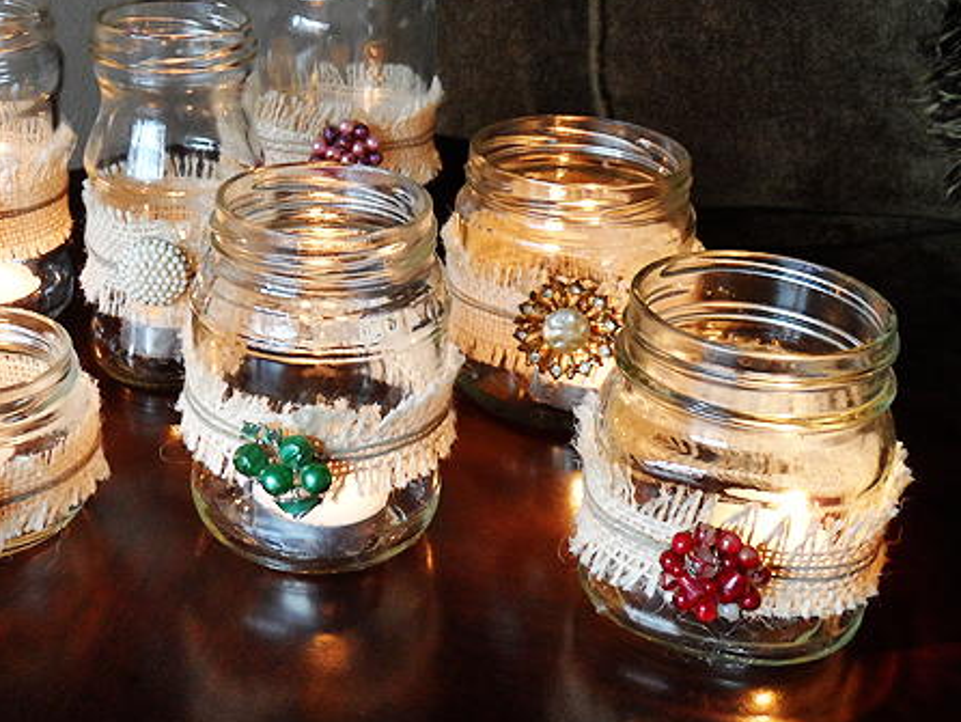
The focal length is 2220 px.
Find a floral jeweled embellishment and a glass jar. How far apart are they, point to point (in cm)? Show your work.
Floral jeweled embellishment: at (712, 574), depth ≈ 56.2 cm
Glass jar: at (744, 460), depth ≈ 57.2 cm
Gap in the image plane ≈ 3.0 cm
Depth gap = 57.2 − 56.2 = 1.0 cm
Total distance = √(gap in the image plane² + depth gap²) = √(3.0² + 1.0²) = 3.2 cm
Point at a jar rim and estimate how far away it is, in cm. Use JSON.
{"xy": [755, 358], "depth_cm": 55.8}
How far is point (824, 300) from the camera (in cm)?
61.1
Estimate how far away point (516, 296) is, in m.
0.679
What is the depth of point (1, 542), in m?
0.614
